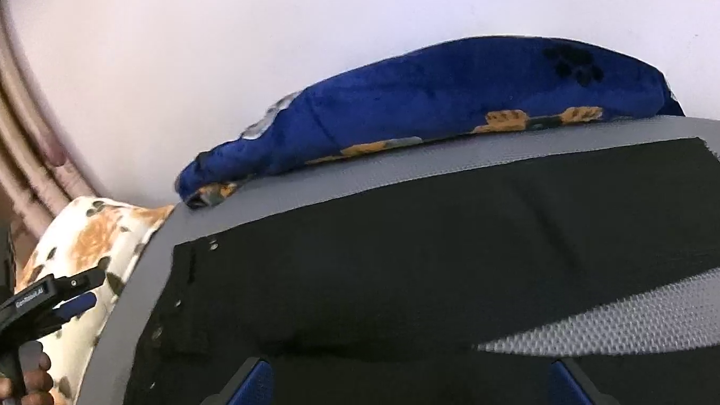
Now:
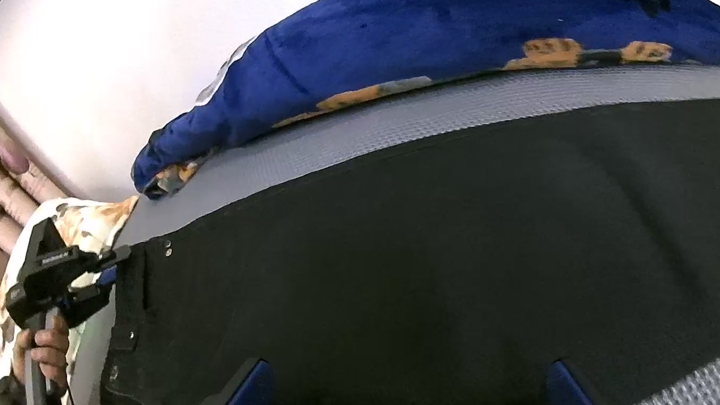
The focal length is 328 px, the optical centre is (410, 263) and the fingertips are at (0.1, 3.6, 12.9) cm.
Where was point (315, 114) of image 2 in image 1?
[339, 157]
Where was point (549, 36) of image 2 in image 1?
[503, 109]
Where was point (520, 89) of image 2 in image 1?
[484, 147]
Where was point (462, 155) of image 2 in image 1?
[435, 192]
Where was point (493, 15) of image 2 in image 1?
[464, 96]
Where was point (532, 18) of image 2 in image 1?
[491, 96]
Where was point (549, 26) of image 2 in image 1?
[503, 101]
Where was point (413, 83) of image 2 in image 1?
[408, 141]
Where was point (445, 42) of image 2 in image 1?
[431, 114]
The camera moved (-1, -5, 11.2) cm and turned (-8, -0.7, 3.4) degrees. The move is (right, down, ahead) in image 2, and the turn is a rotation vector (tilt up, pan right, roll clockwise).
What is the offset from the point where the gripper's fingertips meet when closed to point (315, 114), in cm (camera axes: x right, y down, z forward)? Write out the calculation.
Match in image 1: (339, 157)
Lens distortion: too large to triangulate
Depth by eye ≈ 29.1 cm
Right of the camera ≈ -9.4 cm
Down from the camera ≈ -14.9 cm
Offset = (right, down, depth) - fingertips = (-9.4, -14.9, 29.1) - (0.1, 3.6, 12.9) = (-9.5, -18.5, 16.2) cm
Would closing now pinch that exact spot? no
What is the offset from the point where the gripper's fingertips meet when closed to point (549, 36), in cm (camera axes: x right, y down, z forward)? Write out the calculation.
Match in image 1: (503, 109)
Lens distortion: too large to triangulate
Depth by eye ≈ 19.5 cm
Right of the camera ≈ 10.9 cm
Down from the camera ≈ -17.9 cm
Offset = (right, down, depth) - fingertips = (10.9, -17.9, 19.5) - (0.1, 3.6, 12.9) = (10.8, -21.5, 6.6) cm
Would closing now pinch that exact spot? no
